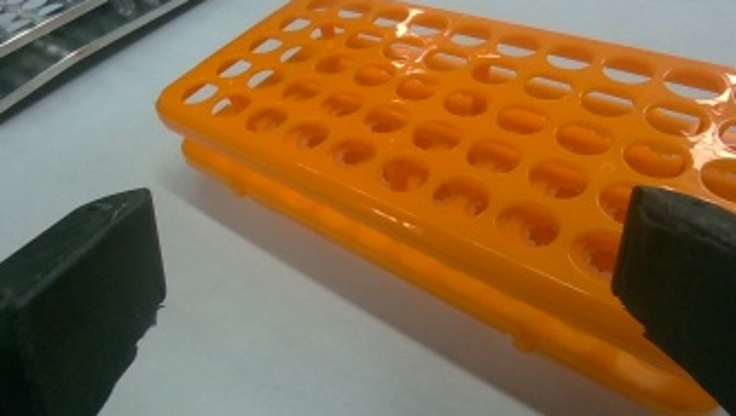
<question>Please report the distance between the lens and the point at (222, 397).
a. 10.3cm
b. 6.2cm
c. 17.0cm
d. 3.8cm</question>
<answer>c</answer>
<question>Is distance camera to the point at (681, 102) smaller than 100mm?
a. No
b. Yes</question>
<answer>a</answer>
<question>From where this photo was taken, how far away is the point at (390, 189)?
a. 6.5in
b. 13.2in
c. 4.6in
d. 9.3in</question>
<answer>a</answer>
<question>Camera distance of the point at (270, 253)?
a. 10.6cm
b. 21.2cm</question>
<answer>b</answer>
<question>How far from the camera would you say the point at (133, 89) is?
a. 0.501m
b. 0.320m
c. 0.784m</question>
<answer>b</answer>
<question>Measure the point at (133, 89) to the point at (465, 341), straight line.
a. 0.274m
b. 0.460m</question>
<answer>a</answer>
